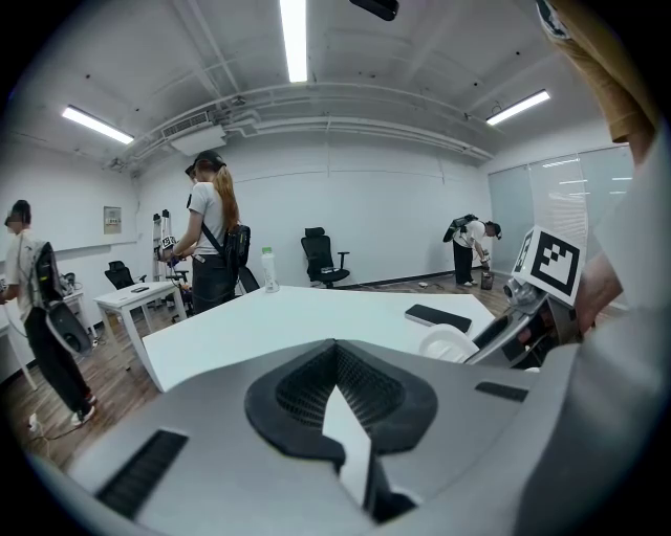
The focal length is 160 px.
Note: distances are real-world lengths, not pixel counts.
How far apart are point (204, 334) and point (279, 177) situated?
275.2cm

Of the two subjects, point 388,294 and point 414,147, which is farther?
point 414,147

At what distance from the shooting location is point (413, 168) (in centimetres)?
266.4

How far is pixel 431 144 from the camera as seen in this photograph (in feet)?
8.610

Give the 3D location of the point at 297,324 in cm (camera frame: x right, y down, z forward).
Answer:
(-9.8, 15.8, 39.9)

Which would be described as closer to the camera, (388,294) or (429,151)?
(388,294)

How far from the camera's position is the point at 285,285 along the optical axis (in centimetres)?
275.9

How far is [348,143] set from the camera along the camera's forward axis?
8.039ft

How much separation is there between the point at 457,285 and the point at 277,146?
13.706ft

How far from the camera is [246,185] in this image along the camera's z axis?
7.769 feet

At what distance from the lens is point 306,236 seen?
2.493 m

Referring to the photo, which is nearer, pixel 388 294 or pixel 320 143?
pixel 388 294

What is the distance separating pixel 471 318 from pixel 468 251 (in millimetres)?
2838

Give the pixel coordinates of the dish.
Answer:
(449, 343)

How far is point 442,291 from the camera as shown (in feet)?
7.900

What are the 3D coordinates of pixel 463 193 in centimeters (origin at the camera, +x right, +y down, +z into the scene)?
(301.6, -167.3, 289.0)

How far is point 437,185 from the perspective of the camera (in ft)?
9.135

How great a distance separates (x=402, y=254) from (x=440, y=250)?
0.997 metres
